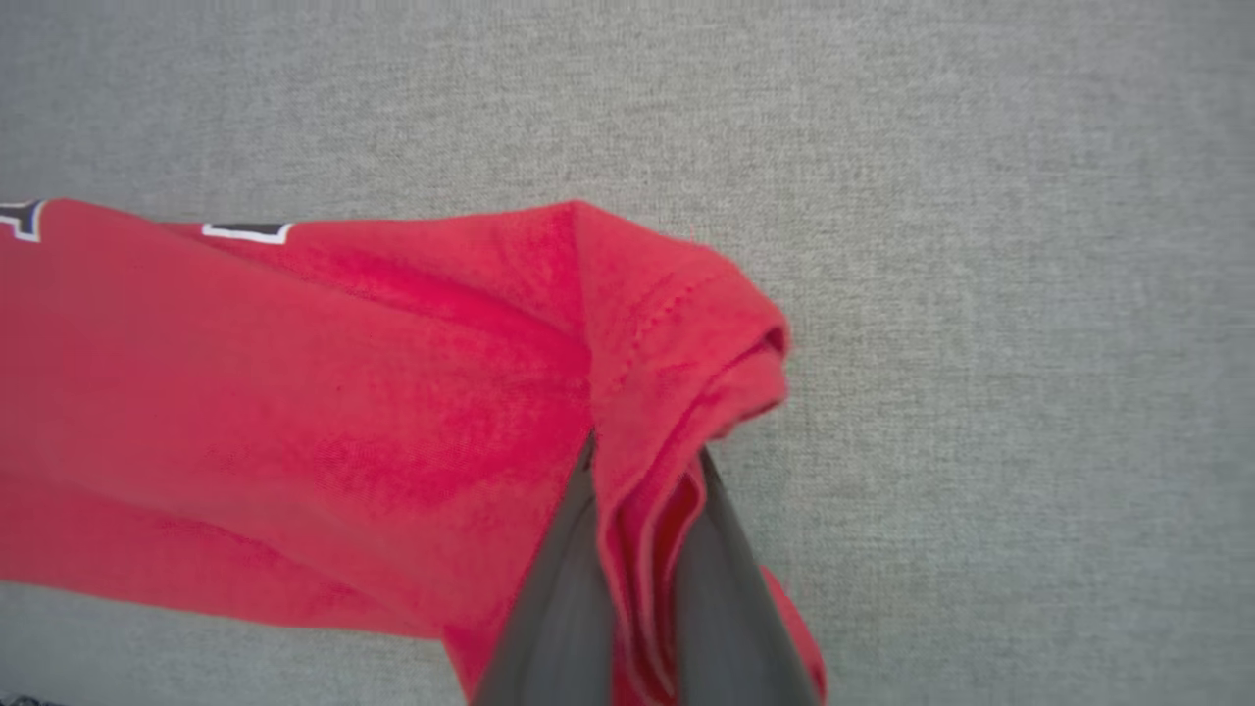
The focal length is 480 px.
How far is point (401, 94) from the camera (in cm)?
14.6
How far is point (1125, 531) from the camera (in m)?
0.118
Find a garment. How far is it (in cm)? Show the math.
Pixel: (307, 395)
Opposite edges: (392, 632), (394, 221)
Size in the image = √((394 - 392)² + (632 - 221)²) = 411 px
Actual size ≈ 12.0 cm
Distance from the camera = focal length × actual size / size in the image = 480 × 12.0 / 411 = 14.0 cm
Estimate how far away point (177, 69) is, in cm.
15.8
